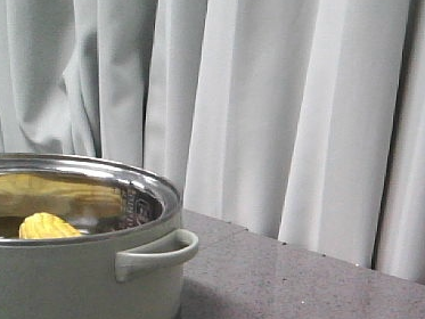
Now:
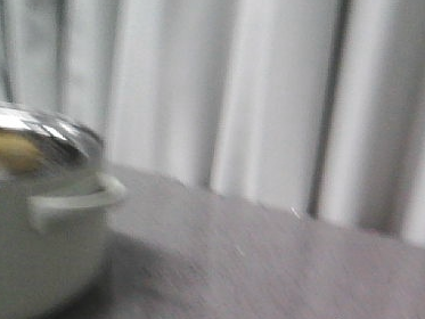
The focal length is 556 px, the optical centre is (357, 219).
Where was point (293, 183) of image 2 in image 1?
[356, 237]
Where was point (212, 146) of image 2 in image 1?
[279, 198]
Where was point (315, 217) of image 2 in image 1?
[376, 271]
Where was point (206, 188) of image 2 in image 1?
[272, 238]
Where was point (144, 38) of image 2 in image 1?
[223, 96]
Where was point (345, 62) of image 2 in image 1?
[412, 121]
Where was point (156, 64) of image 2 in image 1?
[233, 120]
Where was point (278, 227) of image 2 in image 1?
[340, 280]
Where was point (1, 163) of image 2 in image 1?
[91, 213]
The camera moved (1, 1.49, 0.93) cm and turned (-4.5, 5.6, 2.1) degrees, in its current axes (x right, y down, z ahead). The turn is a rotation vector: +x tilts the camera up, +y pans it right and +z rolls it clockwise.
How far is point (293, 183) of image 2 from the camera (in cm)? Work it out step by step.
In image 1: (356, 237)
Lens distortion: small
Without the rotation = (356, 237) rotated by (4.5, -5.6, -2.1) degrees = (301, 194)
Disparity in y = 194 - 183 = 11 px
Pixels from centre = 194 - 219 = -25 px
Depth = (focal length * move down - pixels from centre * move ahead) / disparity = (556 * 1.49 - (-25) * 0.93) / 11 = (828.44 - (-23.25)) / 11 = 851.69 / 11 = 77.4 cm
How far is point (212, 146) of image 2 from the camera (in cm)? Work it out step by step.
In image 1: (279, 198)
Lens distortion: small
Without the rotation = (279, 198) rotated by (4.5, -5.6, -2.1) degrees = (220, 157)
Disparity in y = 157 - 146 = 11 px
Pixels from centre = 157 - 219 = -62 px
Depth = (focal length * move down - pixels from centre * move ahead) / disparity = (556 * 1.49 - (-62) * 0.93) / 11 = (828.44 - (-57.66)) / 11 = 886.1 / 11 = 80.6 cm
